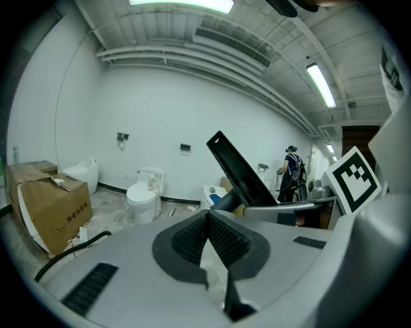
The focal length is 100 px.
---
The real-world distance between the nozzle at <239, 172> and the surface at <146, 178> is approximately 143.2 cm.
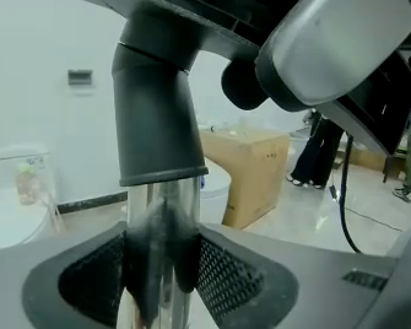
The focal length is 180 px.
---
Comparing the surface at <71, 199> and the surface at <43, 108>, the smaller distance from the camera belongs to the surface at <43, 108>.
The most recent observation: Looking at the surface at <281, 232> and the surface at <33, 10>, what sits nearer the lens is the surface at <33, 10>.
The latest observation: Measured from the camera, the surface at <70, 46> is 86.0 cm away.
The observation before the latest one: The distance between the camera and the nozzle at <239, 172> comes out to 16.9 cm.
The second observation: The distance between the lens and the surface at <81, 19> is 83.1 cm.
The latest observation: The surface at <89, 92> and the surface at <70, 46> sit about 35.2 cm from each other.
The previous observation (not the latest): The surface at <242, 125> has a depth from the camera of 182.3 cm.
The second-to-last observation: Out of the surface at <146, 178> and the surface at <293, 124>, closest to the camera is the surface at <146, 178>.
